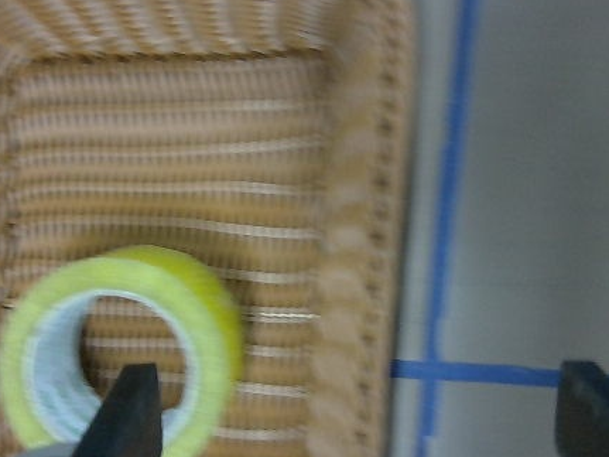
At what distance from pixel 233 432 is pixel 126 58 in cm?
20.8

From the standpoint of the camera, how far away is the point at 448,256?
345mm

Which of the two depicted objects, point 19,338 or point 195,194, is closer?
point 19,338

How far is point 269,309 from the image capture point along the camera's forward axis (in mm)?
352

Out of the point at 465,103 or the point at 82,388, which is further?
the point at 82,388

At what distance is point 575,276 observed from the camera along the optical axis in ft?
1.114

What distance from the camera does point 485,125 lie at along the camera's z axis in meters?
0.336

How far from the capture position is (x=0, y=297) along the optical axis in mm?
361

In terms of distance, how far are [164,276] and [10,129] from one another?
0.426 feet

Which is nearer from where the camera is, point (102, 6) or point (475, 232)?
point (102, 6)

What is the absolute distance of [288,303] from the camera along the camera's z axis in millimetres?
351

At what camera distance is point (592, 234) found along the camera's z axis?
336 mm

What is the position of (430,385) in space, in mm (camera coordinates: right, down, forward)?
(67, 84, 354)

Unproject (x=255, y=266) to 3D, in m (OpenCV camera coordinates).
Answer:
(-0.026, 0.020, 0.352)

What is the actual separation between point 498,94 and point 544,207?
6.3 cm

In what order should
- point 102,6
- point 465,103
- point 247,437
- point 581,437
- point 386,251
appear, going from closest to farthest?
point 581,437, point 386,251, point 102,6, point 465,103, point 247,437

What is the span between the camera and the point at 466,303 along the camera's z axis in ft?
1.138

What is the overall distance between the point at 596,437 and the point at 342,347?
19.1 cm

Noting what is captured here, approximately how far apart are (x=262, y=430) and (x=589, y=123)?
23.4cm

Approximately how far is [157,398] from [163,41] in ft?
0.780

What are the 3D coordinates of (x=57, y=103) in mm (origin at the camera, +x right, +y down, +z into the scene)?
(-133, -67, 356)

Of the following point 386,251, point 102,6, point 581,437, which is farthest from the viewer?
point 102,6

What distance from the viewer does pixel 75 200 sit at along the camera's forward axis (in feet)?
1.177
